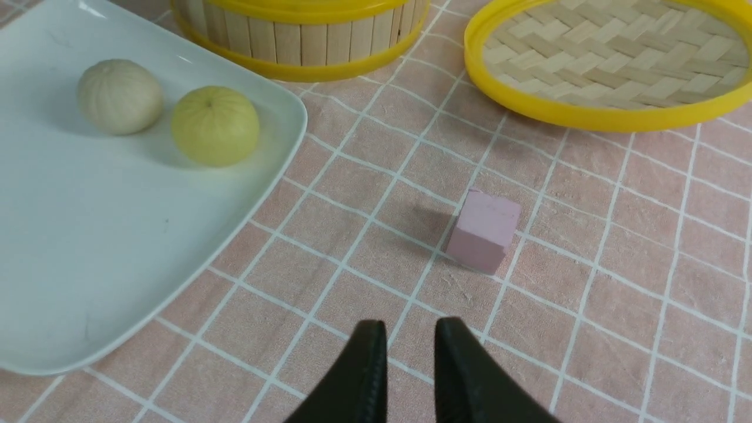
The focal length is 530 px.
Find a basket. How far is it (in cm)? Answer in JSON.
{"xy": [304, 40], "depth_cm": 39.7}
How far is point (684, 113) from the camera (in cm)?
35.5
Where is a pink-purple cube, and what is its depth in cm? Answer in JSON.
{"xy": [482, 237], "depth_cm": 32.0}
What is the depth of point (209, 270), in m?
0.328
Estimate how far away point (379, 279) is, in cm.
33.7
